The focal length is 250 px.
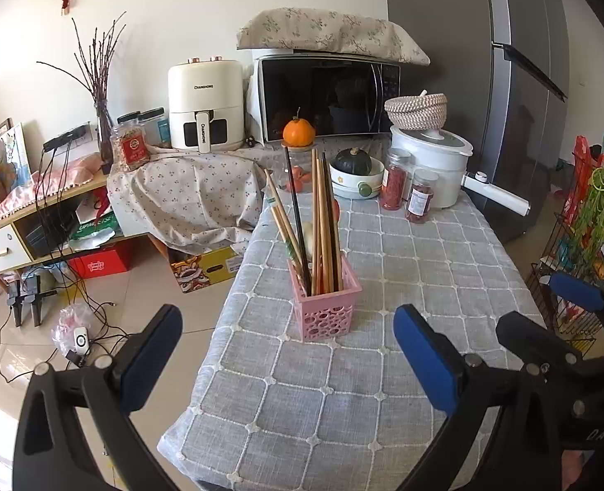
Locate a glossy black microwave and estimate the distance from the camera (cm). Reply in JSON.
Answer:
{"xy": [327, 96], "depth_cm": 64.2}

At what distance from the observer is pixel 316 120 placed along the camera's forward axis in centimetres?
68.2

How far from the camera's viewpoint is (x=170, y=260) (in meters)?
0.74

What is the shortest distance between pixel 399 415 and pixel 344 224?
41.2 centimetres

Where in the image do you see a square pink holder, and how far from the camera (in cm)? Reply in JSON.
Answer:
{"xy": [325, 302], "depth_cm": 29.3}

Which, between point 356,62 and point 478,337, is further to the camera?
point 356,62

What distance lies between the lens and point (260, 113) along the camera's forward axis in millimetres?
627

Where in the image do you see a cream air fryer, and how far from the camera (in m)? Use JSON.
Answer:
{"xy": [205, 104], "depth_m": 0.592}

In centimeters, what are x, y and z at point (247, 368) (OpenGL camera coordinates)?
(-7.1, -16.4, -30.6)

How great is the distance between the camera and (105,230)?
65.5cm

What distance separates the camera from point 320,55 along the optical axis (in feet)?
1.82

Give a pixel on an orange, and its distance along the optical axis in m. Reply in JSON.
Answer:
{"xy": [298, 133], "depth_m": 0.578}

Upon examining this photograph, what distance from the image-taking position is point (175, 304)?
768 mm

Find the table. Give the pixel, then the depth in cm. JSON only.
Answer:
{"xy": [443, 265], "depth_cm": 45.7}

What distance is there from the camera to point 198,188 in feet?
2.21

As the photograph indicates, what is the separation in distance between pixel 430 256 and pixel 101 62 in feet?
3.86

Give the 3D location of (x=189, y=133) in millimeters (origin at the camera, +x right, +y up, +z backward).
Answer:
(-323, 324, -632)

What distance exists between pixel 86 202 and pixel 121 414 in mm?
1041

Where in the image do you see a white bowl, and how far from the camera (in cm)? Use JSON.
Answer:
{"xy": [351, 181], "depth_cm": 60.5}

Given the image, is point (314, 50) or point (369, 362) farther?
point (314, 50)

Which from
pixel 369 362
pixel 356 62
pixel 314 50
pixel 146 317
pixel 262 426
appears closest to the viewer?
pixel 262 426

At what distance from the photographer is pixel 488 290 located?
0.39m

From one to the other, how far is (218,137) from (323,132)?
0.32 m
